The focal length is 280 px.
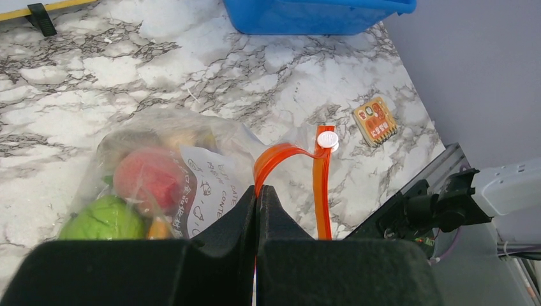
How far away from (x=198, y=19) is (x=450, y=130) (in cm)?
67.0

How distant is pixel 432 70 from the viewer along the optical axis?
0.698 meters

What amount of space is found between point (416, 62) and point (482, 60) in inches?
5.62

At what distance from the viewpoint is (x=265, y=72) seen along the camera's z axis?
1.511ft

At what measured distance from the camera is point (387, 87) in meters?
0.637

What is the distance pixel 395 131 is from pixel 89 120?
21.51 inches

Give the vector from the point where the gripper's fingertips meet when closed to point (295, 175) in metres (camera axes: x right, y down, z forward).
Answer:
(0.043, 0.012, 0.290)

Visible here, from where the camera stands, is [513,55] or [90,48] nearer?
[90,48]

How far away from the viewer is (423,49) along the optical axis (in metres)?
0.695

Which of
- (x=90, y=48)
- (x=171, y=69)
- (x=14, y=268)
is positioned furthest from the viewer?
(x=171, y=69)

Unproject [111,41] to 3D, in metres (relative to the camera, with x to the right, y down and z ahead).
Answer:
(-0.205, -0.146, 0.347)

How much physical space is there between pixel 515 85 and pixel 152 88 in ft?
2.366

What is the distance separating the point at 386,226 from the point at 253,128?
306 millimetres

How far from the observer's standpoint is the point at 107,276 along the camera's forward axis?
3.1cm

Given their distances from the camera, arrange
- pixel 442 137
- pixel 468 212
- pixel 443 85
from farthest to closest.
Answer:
pixel 442 137 > pixel 443 85 > pixel 468 212

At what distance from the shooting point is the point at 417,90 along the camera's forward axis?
74.2 centimetres

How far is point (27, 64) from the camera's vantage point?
29.5cm

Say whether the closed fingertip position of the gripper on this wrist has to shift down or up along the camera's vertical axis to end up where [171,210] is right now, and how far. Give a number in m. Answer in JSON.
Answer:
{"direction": "down", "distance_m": 0.033}

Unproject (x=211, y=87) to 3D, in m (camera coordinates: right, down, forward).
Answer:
(-0.090, -0.100, 0.402)

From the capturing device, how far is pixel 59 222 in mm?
275

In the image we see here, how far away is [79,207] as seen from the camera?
285 mm

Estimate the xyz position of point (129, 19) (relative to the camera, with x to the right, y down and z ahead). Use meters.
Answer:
(-0.192, -0.183, 0.366)

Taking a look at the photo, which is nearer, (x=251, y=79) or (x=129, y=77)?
(x=129, y=77)

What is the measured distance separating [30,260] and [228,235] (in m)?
0.051

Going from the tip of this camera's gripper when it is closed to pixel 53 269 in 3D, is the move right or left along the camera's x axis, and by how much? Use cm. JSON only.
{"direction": "left", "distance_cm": 1.8}

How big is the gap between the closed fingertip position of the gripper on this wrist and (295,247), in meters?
0.116
